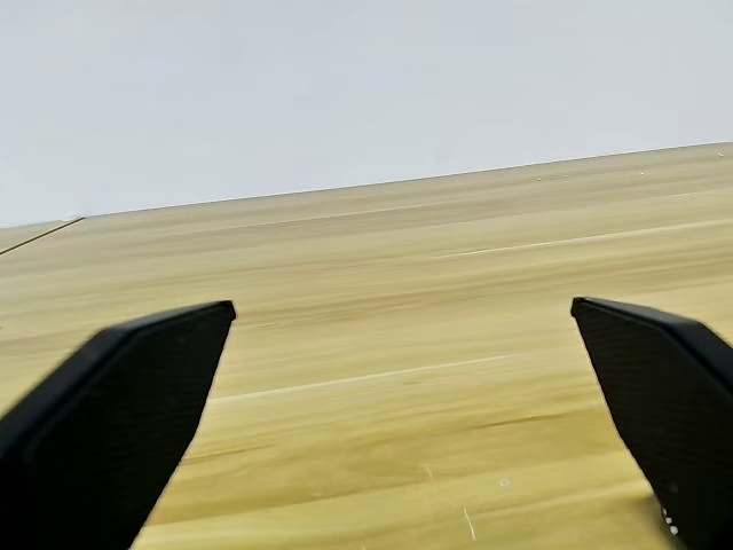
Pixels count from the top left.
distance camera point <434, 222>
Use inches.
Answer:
19.0
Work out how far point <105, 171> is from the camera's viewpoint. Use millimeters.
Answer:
583
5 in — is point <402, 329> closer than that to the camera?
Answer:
No.
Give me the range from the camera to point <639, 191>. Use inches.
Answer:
19.8
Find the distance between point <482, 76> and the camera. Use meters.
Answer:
0.573
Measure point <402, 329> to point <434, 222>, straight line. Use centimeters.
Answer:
25.2
